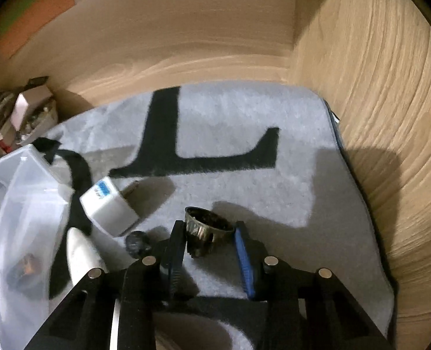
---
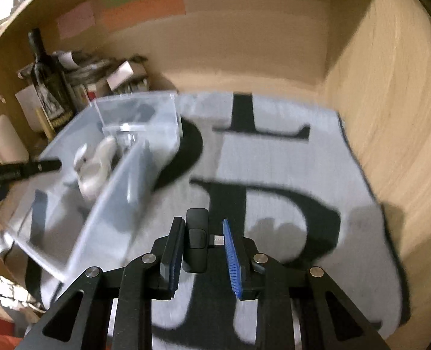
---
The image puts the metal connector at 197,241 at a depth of 4.3in.
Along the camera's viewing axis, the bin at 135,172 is 6.8in out.
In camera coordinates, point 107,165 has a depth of 7.6in.
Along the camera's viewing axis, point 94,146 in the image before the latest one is 7.3in out.
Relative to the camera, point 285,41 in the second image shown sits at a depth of 12.1in.
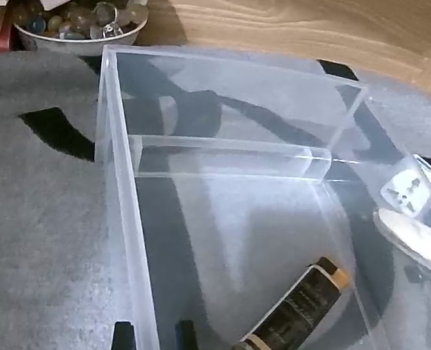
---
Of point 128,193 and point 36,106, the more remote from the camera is point 36,106.
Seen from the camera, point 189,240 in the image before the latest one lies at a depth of 4.2in.
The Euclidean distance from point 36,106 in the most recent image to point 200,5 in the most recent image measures 8.2in.
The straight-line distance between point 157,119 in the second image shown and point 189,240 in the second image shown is 9.0in.
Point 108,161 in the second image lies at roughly 8.0in from the camera.
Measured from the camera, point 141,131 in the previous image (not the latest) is 11.7in away.
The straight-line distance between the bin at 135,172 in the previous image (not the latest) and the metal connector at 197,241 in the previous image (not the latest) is 4.1in.
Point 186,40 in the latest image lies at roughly 15.5in from the camera.
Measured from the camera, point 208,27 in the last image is 15.5in away.
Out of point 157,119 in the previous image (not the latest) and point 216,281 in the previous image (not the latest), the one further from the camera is point 157,119 in the previous image (not the latest).
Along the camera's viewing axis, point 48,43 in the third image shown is 9.9in out.
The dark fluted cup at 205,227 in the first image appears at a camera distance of 3.8in.
